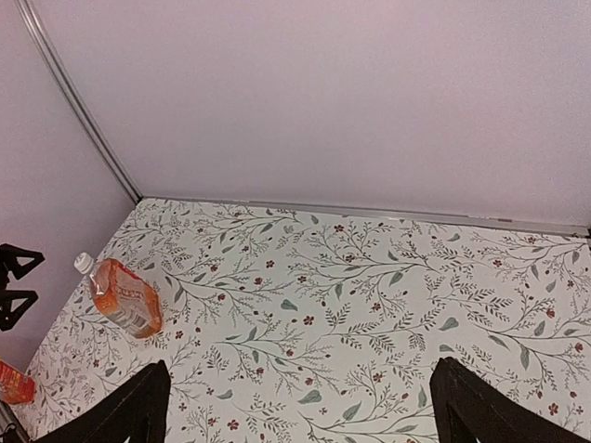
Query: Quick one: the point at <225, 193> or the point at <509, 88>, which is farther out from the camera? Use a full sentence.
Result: In terms of distance to the camera, between the point at <509, 88> and the point at <225, 193> the larger belongs to the point at <225, 193>.
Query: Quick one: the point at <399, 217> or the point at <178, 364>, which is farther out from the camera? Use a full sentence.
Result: In terms of distance to the camera, between the point at <178, 364> and the point at <399, 217> the larger belongs to the point at <399, 217>.
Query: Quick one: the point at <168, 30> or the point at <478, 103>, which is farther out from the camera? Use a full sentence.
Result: In terms of distance to the camera, between the point at <478, 103> and the point at <168, 30> the larger belongs to the point at <168, 30>.
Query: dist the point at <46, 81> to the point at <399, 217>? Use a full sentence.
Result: The segment joining the point at <46, 81> and the point at <399, 217> has a length of 0.896 m.
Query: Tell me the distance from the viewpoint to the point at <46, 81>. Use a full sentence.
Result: The distance between the lens and the point at <46, 81> is 0.575 m.
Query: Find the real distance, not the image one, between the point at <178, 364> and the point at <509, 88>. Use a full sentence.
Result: The segment joining the point at <178, 364> and the point at <509, 88> has a length of 0.673 m.
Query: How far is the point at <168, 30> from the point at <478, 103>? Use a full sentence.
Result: The actual distance between the point at <168, 30> and the point at <478, 103> is close to 0.525 m.
